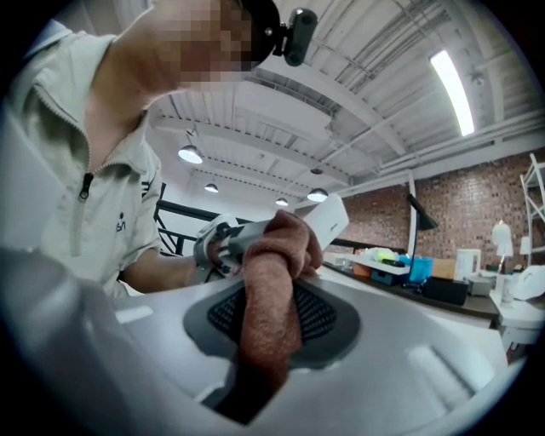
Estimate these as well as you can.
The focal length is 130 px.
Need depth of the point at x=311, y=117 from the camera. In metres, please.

The point at x=311, y=117 sits about 1.692 m away.

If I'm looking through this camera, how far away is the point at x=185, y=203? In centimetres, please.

Roughly 467.3 cm from the viewpoint.

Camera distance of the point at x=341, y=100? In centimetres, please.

Looks like 127.1 cm.

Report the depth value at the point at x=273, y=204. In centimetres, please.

Roughly 589.1 cm from the viewpoint.

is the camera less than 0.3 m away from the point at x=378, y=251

no

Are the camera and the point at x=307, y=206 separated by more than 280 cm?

yes

